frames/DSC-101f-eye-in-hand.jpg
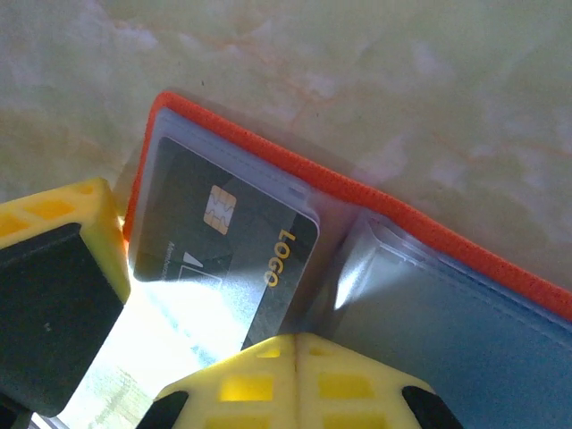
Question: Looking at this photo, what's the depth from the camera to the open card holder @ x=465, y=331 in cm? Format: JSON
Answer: {"estimate_cm": 7.7}

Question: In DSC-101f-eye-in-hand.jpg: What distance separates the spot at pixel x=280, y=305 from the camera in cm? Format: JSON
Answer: {"estimate_cm": 9.4}

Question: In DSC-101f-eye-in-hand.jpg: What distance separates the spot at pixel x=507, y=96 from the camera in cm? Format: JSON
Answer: {"estimate_cm": 6.8}

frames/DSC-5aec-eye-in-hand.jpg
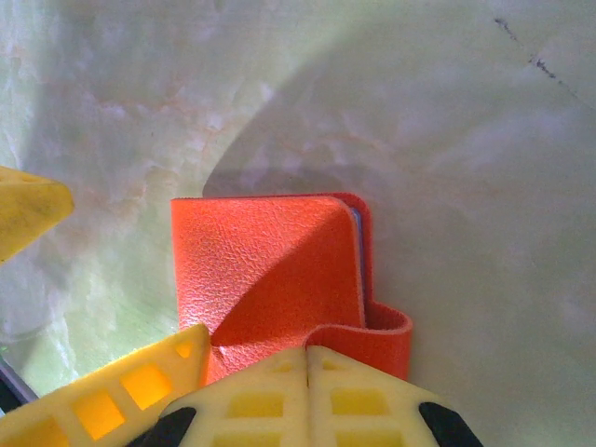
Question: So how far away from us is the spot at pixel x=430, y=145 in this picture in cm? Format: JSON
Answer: {"estimate_cm": 8.8}

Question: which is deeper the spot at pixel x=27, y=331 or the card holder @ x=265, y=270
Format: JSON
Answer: {"estimate": "spot at pixel x=27, y=331"}

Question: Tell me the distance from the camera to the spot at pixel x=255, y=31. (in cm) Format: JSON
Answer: {"estimate_cm": 11.2}

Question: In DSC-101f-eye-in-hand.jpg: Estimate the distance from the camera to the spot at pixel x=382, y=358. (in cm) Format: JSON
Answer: {"estimate_cm": 8.7}

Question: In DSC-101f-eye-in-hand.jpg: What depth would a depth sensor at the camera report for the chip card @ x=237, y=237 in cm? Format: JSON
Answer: {"estimate_cm": 9.6}

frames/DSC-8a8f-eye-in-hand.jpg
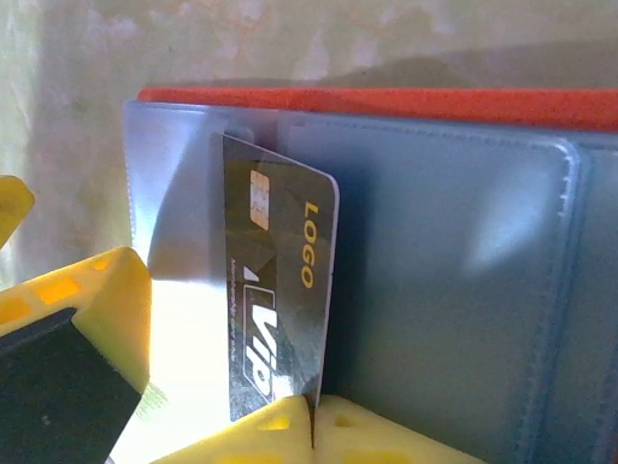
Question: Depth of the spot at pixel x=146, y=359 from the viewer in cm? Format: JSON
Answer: {"estimate_cm": 13.1}

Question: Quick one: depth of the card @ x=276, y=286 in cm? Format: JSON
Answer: {"estimate_cm": 10.2}

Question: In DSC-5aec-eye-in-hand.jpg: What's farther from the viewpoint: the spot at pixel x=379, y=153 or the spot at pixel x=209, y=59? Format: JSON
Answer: {"estimate": "spot at pixel x=209, y=59"}

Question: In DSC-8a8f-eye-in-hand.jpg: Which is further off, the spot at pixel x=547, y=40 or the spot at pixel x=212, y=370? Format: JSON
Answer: {"estimate": "spot at pixel x=212, y=370"}

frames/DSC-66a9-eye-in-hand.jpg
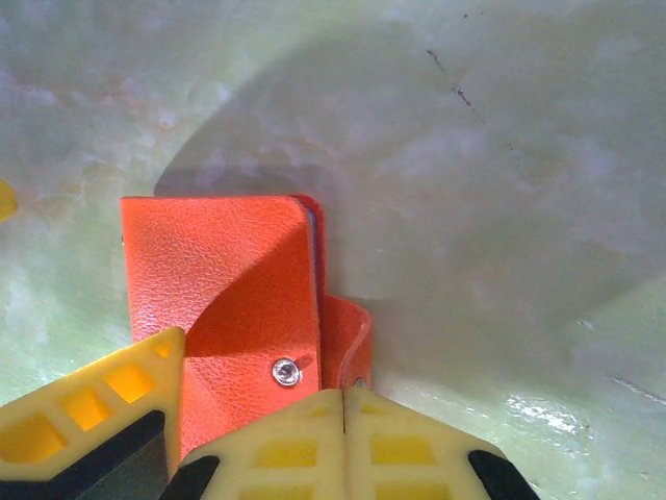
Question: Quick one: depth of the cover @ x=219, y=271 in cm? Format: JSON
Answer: {"estimate_cm": 11.9}

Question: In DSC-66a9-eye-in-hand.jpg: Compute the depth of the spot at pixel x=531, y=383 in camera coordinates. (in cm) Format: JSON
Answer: {"estimate_cm": 10.7}

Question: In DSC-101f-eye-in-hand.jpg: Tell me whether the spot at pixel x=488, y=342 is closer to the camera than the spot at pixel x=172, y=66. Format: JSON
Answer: {"estimate": true}

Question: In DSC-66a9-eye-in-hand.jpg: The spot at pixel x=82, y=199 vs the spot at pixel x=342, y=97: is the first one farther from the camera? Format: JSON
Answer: {"estimate": true}

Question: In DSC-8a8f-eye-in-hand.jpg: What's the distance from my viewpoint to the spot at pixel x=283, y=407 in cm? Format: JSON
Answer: {"estimate_cm": 8.4}

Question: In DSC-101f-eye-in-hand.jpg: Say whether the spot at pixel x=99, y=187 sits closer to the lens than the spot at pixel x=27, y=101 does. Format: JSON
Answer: {"estimate": true}

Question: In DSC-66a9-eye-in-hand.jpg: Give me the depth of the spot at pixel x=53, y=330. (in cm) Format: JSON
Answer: {"estimate_cm": 17.3}

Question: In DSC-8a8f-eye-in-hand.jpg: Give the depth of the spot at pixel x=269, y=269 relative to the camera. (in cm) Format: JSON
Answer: {"estimate_cm": 10.4}

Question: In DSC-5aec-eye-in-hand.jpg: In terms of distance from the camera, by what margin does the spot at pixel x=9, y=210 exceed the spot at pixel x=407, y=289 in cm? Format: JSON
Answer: {"estimate_cm": 4.5}

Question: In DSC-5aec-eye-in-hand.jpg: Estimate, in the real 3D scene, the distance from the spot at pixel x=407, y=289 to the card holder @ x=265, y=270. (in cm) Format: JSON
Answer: {"estimate_cm": 3.8}

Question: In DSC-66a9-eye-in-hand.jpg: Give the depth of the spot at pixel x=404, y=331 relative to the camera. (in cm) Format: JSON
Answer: {"estimate_cm": 11.8}

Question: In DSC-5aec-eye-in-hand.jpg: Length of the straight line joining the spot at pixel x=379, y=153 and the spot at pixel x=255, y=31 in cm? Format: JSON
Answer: {"estimate_cm": 5.7}

